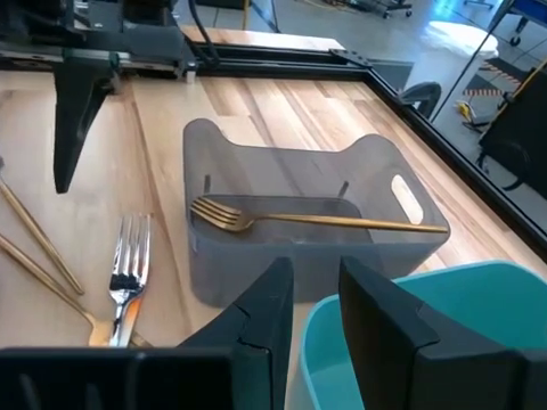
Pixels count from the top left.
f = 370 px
Figure out if the end effector must move up or down in its own image frame to point at the teal tray at [492, 305].
Answer: down
How far left or right should I steer the arm to line up with the teal tray at [492, 305] (centimetres)? Digits only. Count right as positive.
Answer: 15.2
